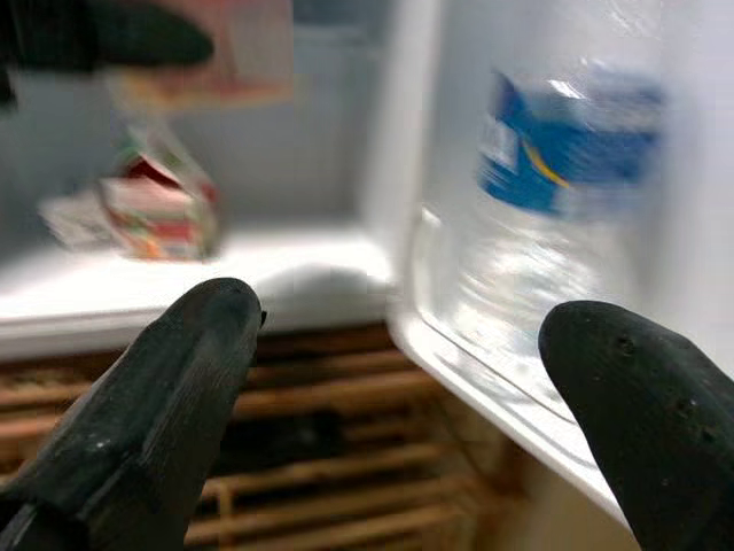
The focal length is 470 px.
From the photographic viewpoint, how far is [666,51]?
162 mm

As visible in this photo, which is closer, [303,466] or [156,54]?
[156,54]

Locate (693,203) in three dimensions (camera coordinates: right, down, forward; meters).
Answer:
(0.120, -0.024, 0.167)

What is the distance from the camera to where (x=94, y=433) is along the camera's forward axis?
5.5 cm

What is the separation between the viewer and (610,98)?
0.542ft

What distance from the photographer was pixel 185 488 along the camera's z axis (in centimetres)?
6.7

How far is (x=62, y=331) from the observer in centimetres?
33.3

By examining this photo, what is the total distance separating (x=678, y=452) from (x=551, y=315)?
0.124 feet

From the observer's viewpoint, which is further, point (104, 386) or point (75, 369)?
point (75, 369)

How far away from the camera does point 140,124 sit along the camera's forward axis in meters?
0.398

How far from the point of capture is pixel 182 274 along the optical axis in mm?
390

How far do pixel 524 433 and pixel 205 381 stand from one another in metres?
0.174

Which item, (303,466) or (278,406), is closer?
(278,406)

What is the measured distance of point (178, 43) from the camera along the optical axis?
0.657 feet

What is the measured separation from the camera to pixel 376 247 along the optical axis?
43.1 centimetres

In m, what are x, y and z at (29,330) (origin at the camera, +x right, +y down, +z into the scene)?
(-0.236, 0.042, 0.328)

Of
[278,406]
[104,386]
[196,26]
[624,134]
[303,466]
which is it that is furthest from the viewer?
[303,466]

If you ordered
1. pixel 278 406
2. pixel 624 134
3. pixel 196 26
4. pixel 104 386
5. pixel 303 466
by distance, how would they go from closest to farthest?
pixel 104 386
pixel 624 134
pixel 196 26
pixel 278 406
pixel 303 466

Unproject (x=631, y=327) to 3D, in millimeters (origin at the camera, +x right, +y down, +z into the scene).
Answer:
(45, 10, 77)

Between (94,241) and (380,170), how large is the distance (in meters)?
0.258

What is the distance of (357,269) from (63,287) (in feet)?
0.771

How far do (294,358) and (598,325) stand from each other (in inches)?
12.33

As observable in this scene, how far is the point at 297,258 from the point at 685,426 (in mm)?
380
